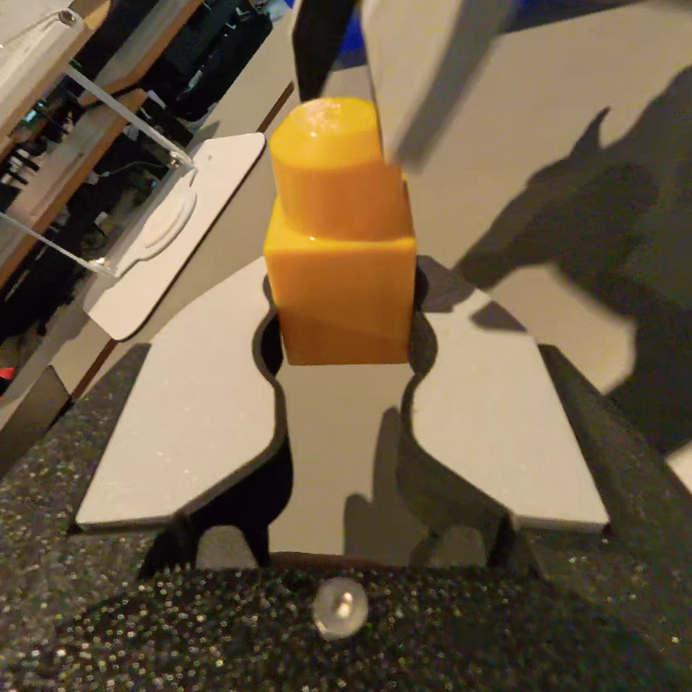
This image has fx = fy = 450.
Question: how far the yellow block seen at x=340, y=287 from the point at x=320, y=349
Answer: 2.2 cm

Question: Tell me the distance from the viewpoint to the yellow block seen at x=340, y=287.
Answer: 10.0 cm

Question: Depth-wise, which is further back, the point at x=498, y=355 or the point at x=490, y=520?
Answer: The point at x=498, y=355

